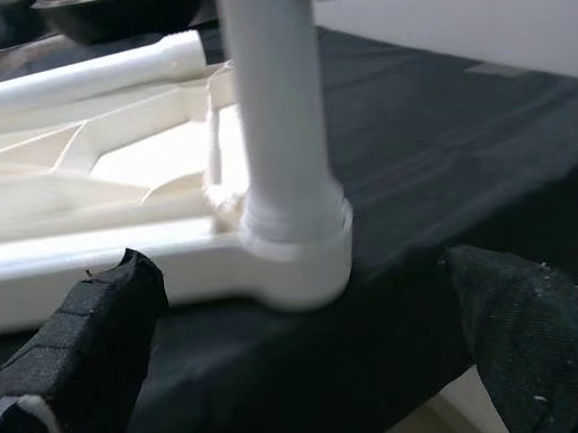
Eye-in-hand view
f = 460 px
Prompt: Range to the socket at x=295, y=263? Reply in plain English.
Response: The estimated depth of the socket at x=295, y=263 from the camera is 21.0 cm.

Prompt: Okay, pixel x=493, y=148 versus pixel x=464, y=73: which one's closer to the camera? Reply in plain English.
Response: Between pixel x=493, y=148 and pixel x=464, y=73, the one closer to the camera is pixel x=493, y=148.

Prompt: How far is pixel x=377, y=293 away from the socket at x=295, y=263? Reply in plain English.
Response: As the crow flies, pixel x=377, y=293 to the socket at x=295, y=263 is 5.0 cm.

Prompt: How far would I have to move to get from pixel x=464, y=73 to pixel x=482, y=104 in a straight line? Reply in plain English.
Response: The Euclidean distance from pixel x=464, y=73 to pixel x=482, y=104 measures 8.9 cm.

